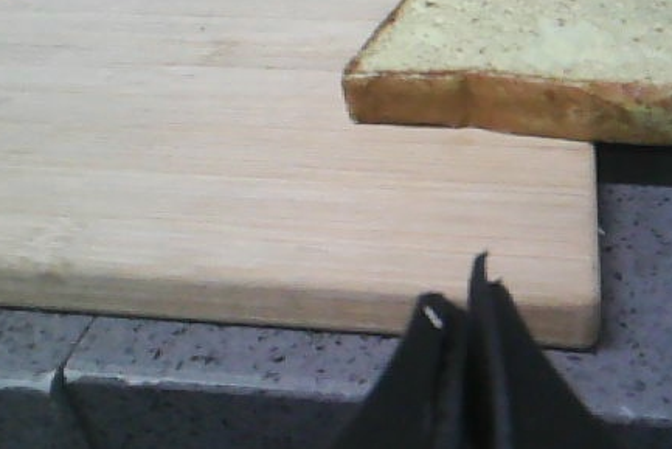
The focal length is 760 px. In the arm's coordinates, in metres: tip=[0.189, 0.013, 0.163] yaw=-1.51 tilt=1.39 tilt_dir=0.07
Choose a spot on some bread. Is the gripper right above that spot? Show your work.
Bread: at (579, 48)
Going straight down, the gripper lands: below the picture
Offset right in the picture ≈ 0.038 m
Offset up in the picture ≈ 0.149 m
Picture right, in the arm's axes = (cos(yaw), sin(yaw)) = (cos(-1.51), sin(-1.51)) = (0.061, -0.998)
Picture up, in the arm's axes = (-sin(yaw), cos(yaw)) = (0.998, 0.061)
Move = offset right · picture right + offset up · picture up = 0.038 · (0.061, -0.998) + 0.149 · (0.998, 0.061) = (0.151, -0.029) m
Target = tip + move = (0.189, 0.013) + (0.151, -0.029) = (0.340, -0.016) m
Length of the move = √(0.151² + (-0.029)²) = 0.154 m
Lined up (within 0.02 m)? 0.154 ≥ 0.02, so no
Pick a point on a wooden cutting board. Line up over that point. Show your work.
Wooden cutting board: at (193, 125)
Going straight down, the gripper lands: below the picture
Offset right in the picture ≈ -0.090 m
Offset up in the picture ≈ 0.135 m
Picture right, in the arm's axes = (cos(yaw), sin(yaw)) = (cos(-1.51), sin(-1.51)) = (0.061, -0.998)
Picture up, in the arm's axes = (-sin(yaw), cos(yaw)) = (0.998, 0.061)
Move = offset right · picture right + offset up · picture up = -0.090 · (0.061, -0.998) + 0.135 · (0.998, 0.061) = (0.129, 0.098) m
Target = tip + move = (0.189, 0.013) + (0.129, 0.098) = (0.318, 0.111) m
Length of the move = √(0.129² + 0.098²) = 0.162 m
Already lined up (within 0.02 m)? 0.162 ≥ 0.02, so no
